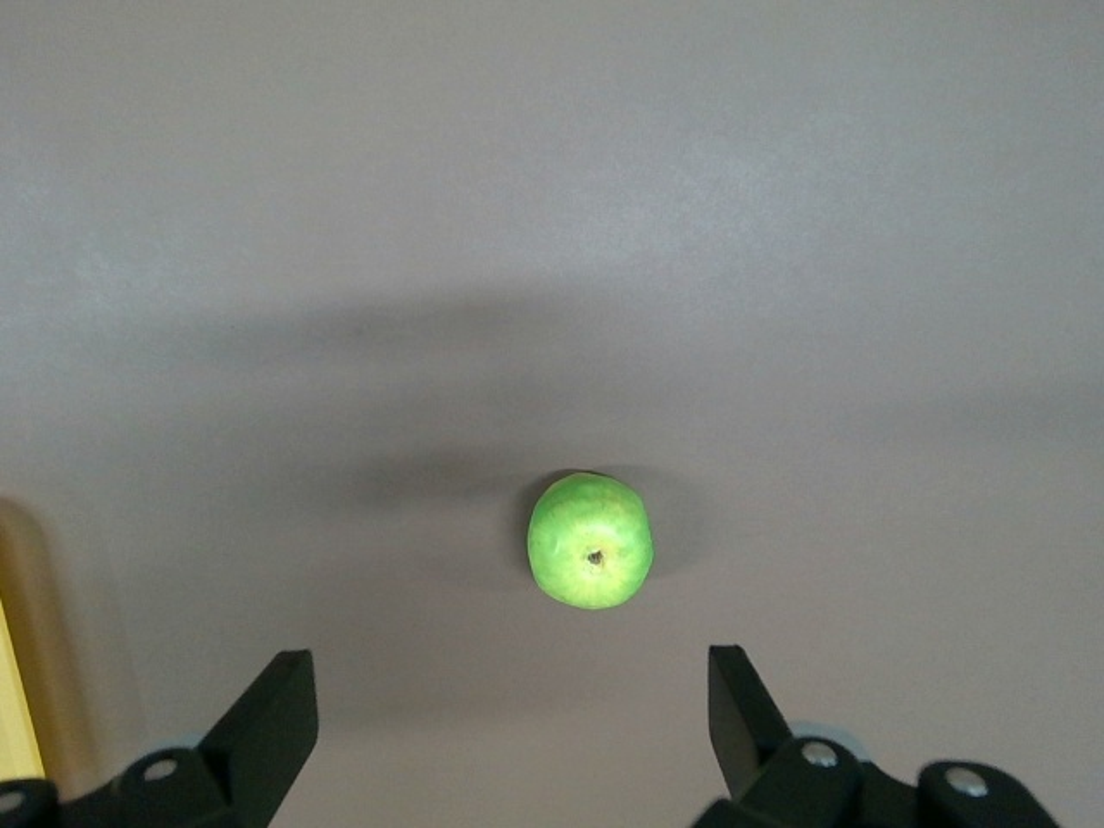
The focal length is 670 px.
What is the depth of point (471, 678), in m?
0.473
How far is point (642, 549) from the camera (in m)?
0.383
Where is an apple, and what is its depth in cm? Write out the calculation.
Pixel: (592, 552)
Opposite edges: (590, 473), (590, 608)
Span in pixels = 608 - 473 = 135 px
Actual span ≈ 8.0 cm
Depth = focal length · actual span / span in pixels = 670 · 8.0 / 135 = 39.7 cm
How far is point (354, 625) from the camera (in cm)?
46.5
